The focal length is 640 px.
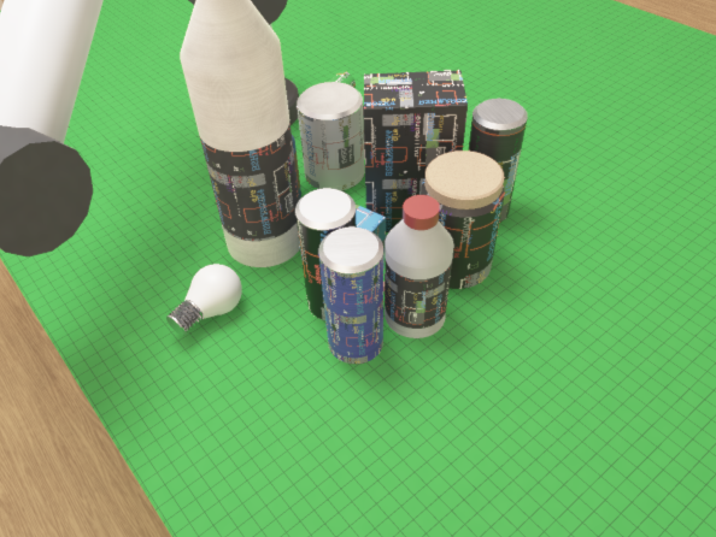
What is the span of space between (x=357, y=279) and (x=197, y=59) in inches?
8.91

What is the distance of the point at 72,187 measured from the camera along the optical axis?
46.7 centimetres

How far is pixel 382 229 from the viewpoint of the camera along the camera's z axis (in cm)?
69.1

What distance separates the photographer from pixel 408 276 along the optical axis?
1.834ft

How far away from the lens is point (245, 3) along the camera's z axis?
0.515m

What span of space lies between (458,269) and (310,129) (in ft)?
0.755

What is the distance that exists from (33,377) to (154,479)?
1.310 metres

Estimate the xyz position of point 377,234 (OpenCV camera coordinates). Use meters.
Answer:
(0.021, -0.037, 0.685)

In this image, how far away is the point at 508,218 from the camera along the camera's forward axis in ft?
2.402

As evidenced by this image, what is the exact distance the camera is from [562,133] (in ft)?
2.750

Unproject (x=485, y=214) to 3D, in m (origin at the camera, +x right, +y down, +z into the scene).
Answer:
(0.114, -0.048, 0.586)

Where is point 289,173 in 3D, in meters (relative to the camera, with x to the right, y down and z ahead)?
(-0.068, -0.094, 0.630)

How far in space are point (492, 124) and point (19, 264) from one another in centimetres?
53.8

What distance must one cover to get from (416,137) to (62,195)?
0.331m

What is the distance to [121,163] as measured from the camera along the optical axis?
2.715 feet

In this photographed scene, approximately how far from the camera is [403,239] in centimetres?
54.8

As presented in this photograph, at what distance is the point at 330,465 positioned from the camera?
1.749 feet
